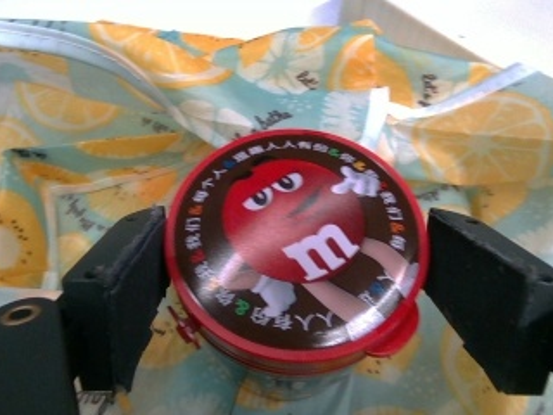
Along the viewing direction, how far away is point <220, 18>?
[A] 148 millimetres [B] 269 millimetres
[B]
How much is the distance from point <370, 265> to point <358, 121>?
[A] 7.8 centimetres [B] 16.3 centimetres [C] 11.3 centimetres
[A]
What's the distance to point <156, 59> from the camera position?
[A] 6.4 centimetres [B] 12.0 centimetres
[B]
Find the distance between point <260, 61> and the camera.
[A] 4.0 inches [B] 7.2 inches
[B]
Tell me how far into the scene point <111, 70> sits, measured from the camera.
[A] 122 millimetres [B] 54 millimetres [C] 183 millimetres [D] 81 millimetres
[A]
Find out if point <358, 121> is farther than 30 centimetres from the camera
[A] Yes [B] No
[B]
